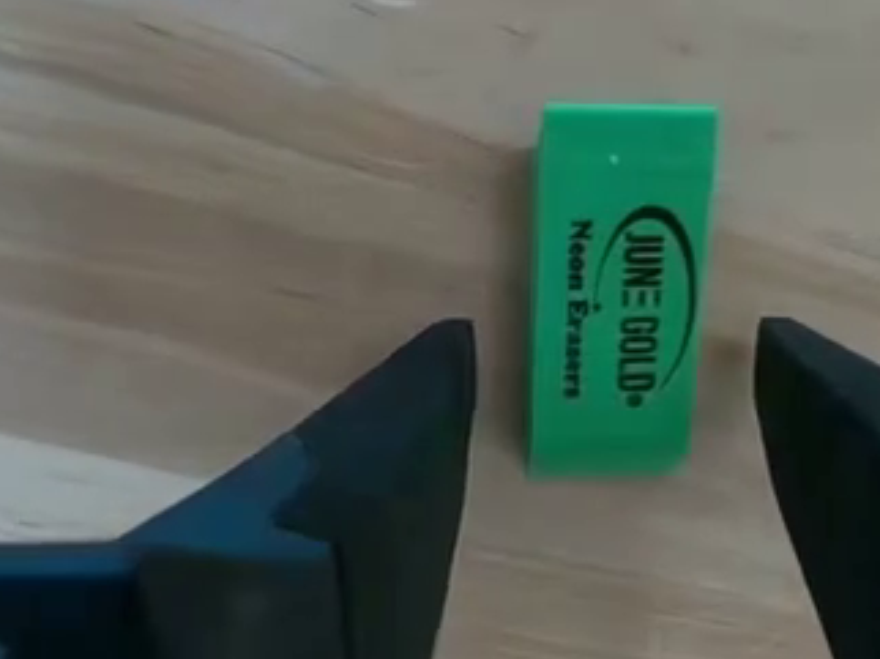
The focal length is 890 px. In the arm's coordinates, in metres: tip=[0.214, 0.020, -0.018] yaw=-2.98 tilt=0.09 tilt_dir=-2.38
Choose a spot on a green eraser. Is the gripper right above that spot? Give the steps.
Green eraser: pixel (624, 283)
Where the gripper would land: (625, 357)
Error right in the image ≈ -0.001 m
Error up in the image ≈ 0.012 m
Image right, in the arm's axes = (cos(yaw), sin(yaw)) = (cos(-2.98), sin(-2.98)) = (-0.987, -0.161)
Image up, in the arm's axes = (-sin(yaw), cos(yaw)) = (0.161, -0.987)
Move = error right · image right + error up · image up = -0.001 · (-0.987, -0.161) + 0.012 · (0.161, -0.987) = (0.003, -0.012) m
New position = tip + move = (0.214, 0.020) + (0.003, -0.012) = (0.217, 0.008) m
Distance to move = √(0.003² + (-0.012)²) = 0.012 m
Lined up (within 0.02 m)? 0.012 < 0.02, so yes
